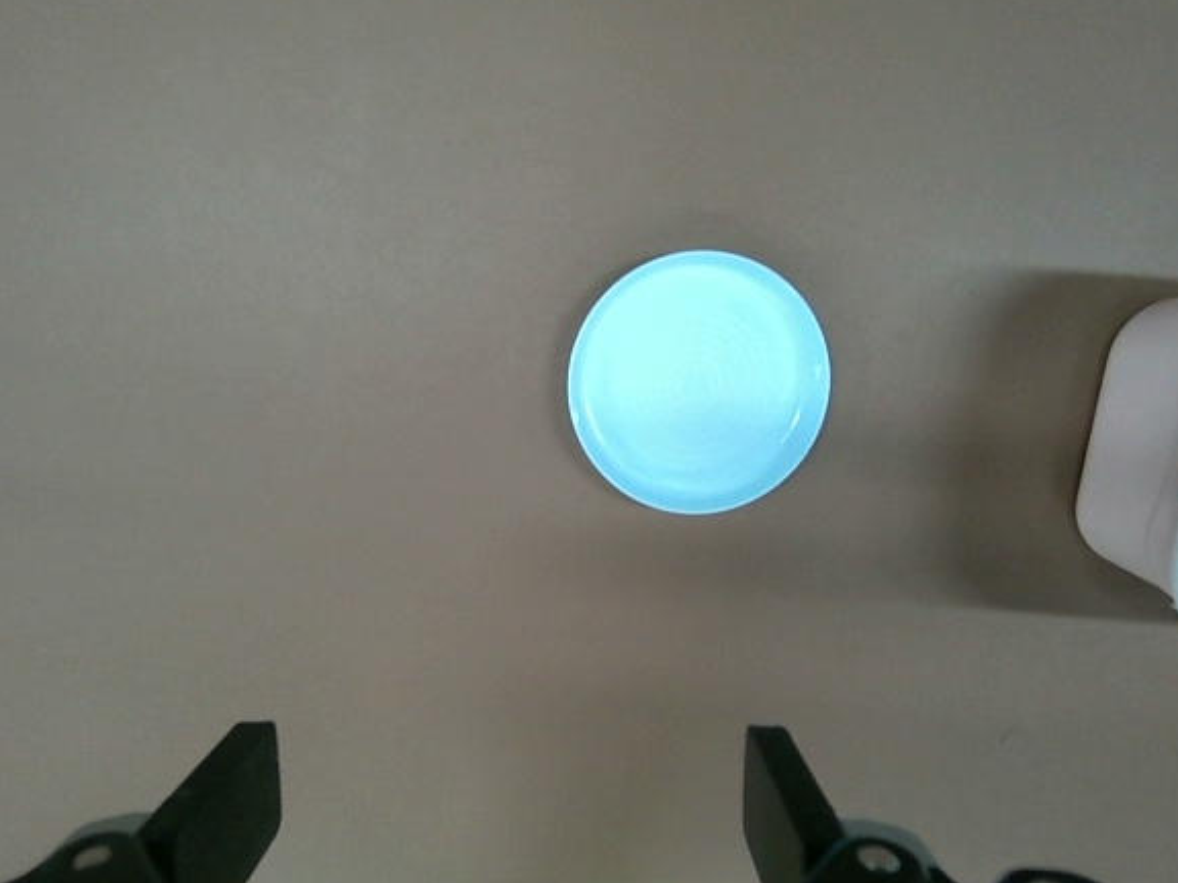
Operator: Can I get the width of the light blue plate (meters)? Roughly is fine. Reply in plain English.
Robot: The estimated width of the light blue plate is 0.19 meters.
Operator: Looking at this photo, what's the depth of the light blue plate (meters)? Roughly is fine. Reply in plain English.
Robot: The distance from the camera to the light blue plate is 0.57 meters.
